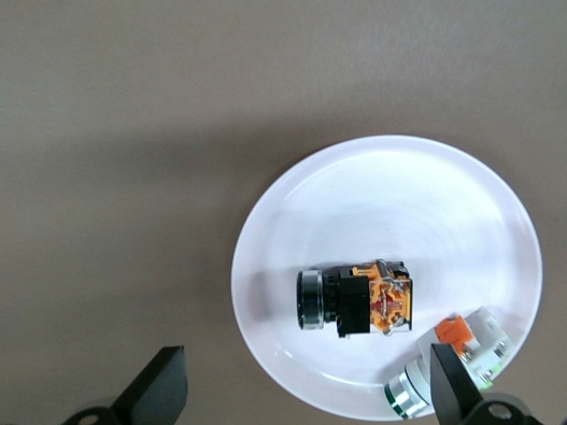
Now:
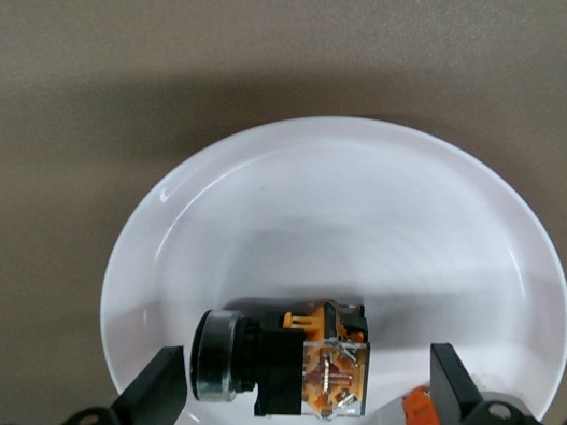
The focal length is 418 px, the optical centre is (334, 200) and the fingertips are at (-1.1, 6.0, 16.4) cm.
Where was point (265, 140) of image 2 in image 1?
[331, 155]
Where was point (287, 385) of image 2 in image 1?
[360, 312]
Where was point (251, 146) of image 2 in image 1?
[322, 160]
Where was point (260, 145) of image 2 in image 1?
[328, 159]
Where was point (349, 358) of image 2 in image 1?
[399, 290]
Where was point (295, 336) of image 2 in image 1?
[362, 279]
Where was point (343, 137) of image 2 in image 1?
[381, 148]
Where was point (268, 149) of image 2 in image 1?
[333, 161]
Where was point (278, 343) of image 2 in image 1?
[351, 284]
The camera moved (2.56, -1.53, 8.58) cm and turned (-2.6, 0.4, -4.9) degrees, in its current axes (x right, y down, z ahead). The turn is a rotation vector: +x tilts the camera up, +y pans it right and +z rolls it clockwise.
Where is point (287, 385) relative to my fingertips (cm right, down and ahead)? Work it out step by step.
In image 1: (360, 312)
Lens distortion: small
With the camera's turn undone = (360, 312) rotated by (2.6, -0.4, 4.9) degrees = (348, 294)
Shift in y = 294 − 385 = -91 px
Pixels from centre = 294 − 200 = 94 px
Depth = (focal length × move down − pixels from centre × move ahead) ÷ shift = (418 × (-1.53) − 94 × 8.58) ÷ (-91) = (-639.54 − 806.52) ÷ (-91) = -1446.06 ÷ (-91) = 15.9 cm
Right of the camera = (x − centre x) × depth ÷ focal length = (287 − 334) × 15.9 ÷ 418 = -1.8 cm
Down from the camera = (y − centre y) × depth ÷ focal length = (385 − 200) × 15.9 ÷ 418 = 7.0 cm
Offset = (right, down, depth) − fingertips = (-1.8, 7.0, 15.9) − (-1.1, 6.0, 16.4) = (-0.7, 1.0, -0.5) cm
Would closing now pinch that exact spot? maybe
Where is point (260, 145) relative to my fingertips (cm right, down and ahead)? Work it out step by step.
In image 1: (328, 159)
Lens distortion: small
With the camera's turn undone = (328, 159) rotated by (2.6, -0.4, 4.9) degrees = (329, 139)
Shift in x = 329 − 260 = 69 px
Pixels from centre = 329 − 334 = -5 px
Depth = (focal length × move right − pixels from centre × move ahead) ÷ shift = (418 × 2.56 − (-5) × 8.58) ÷ 69 = (1070.08 − (-42.9)) ÷ 69 = 1112.98 ÷ 69 = 16.1 cm
Right of the camera = (x − centre x) × depth ÷ focal length = (260 − 334) × 16.1 ÷ 418 = -2.9 cm
Down from the camera = (y − centre y) × depth ÷ focal length = (145 − 200) × 16.1 ÷ 418 = -2.1 cm
Offset = (right, down, depth) − fingertips = (-2.9, -2.1, 16.1) − (-1.1, 6.0, 16.4) = (-1.8, -8.1, -0.3) cm
Would closing now pinch that exact spot? no
